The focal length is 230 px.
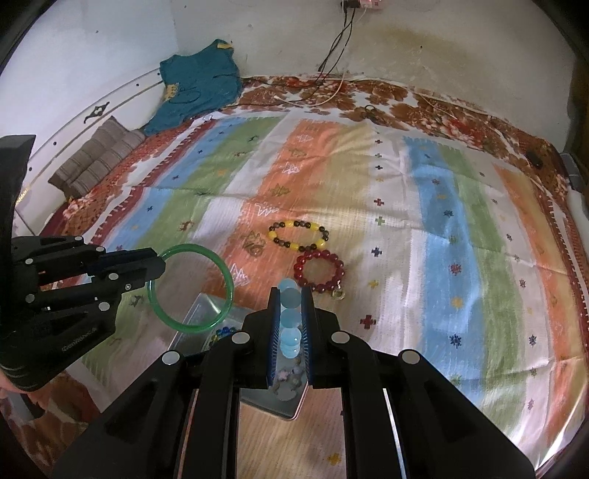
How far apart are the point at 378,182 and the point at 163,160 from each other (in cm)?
58.1

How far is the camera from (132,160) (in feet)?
1.913

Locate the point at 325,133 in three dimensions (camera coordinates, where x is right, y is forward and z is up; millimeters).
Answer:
(85, 554, 289)

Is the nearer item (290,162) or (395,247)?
(395,247)

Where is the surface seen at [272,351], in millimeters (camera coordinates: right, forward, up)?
(-8, 76, -40)

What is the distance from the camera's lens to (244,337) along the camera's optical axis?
0.252 ft

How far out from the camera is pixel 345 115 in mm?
635

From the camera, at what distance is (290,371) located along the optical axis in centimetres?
22.3

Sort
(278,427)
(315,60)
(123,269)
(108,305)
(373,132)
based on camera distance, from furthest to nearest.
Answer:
(315,60)
(373,132)
(278,427)
(123,269)
(108,305)

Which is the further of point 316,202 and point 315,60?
point 315,60

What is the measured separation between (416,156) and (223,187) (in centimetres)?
46.9

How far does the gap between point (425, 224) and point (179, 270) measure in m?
0.411

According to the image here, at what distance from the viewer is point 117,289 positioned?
0.340 feet

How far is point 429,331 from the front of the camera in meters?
0.243

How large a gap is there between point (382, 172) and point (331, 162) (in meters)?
0.113

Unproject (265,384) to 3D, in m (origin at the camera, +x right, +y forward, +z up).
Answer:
(-0.010, 0.064, -0.048)

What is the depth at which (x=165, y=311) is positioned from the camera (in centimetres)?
27.1

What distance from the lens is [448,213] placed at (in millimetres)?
357

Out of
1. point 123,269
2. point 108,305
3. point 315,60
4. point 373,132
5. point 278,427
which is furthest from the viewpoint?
point 315,60

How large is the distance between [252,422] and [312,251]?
24.8 centimetres

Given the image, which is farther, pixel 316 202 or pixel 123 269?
pixel 316 202

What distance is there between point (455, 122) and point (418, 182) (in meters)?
0.482

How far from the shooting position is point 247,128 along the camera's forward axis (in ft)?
1.994
